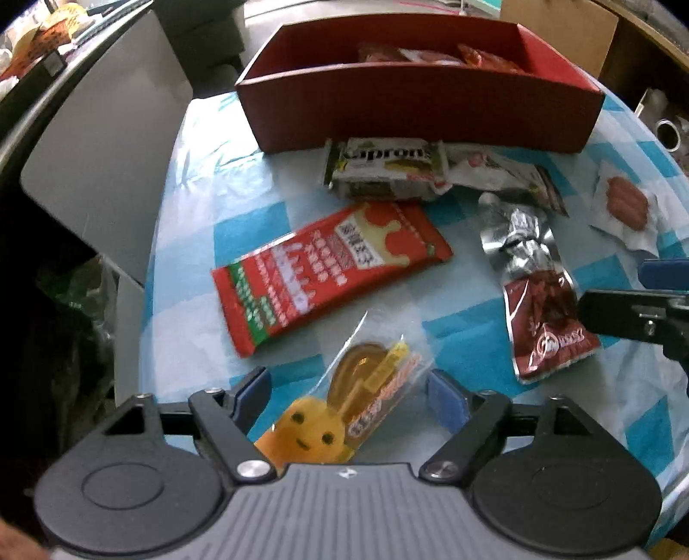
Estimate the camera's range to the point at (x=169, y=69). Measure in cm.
47.1 cm
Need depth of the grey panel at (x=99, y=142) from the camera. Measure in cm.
26.4 cm
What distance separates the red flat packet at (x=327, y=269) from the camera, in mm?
174 mm
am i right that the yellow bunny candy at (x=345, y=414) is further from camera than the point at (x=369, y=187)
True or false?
false
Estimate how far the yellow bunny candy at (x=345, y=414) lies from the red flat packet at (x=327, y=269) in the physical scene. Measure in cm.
7.7 cm
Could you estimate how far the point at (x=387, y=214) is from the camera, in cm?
18.8 cm
